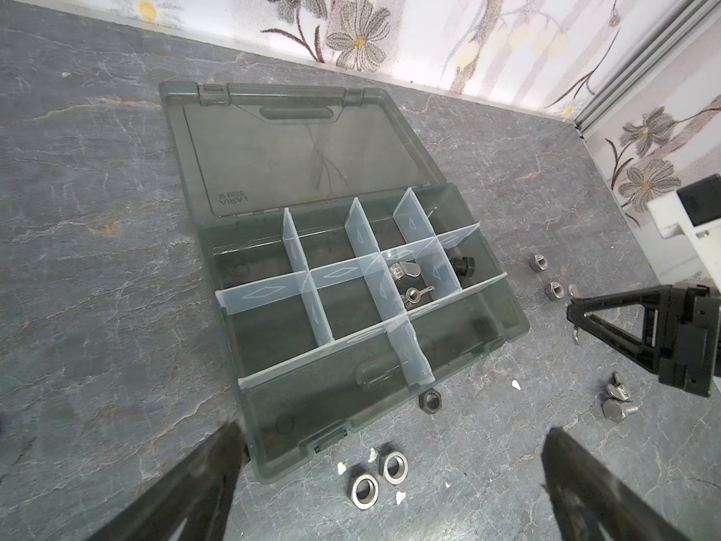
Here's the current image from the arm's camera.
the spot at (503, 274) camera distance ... 333 mm
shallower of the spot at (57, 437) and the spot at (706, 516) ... The spot at (57, 437)
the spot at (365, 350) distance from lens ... 313 mm
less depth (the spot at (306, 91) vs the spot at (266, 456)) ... The spot at (266, 456)
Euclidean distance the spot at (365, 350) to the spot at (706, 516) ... 493 mm
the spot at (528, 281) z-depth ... 419 mm
